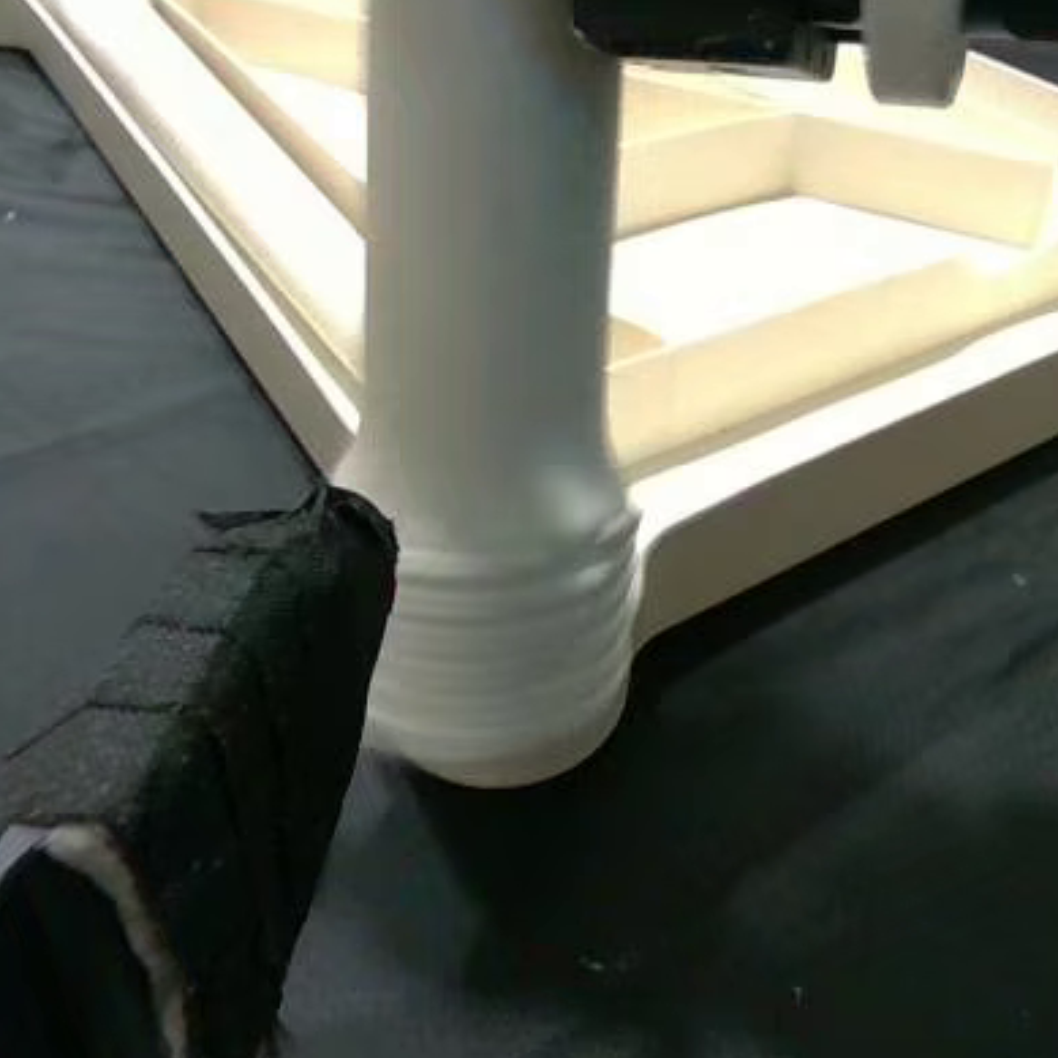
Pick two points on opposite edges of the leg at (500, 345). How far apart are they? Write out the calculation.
Physical size ≈ 3.0 cm
Edges: (368, 351), (602, 341)
Size in pixels = √((602 - 368)² + (351 - 341)²) = 234 px
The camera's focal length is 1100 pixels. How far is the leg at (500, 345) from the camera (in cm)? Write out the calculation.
Depth = focal length × physical size / size in pixels = 1100 × 3.0 / 234 = 14.1 cm
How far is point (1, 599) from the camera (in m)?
0.208
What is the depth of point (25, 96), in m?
0.386
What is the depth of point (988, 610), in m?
0.220
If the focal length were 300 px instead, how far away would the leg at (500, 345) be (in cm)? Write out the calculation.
Depth = focal length × physical size / size in pixels = 300 × 3.0 / 234 = 3.8 cm
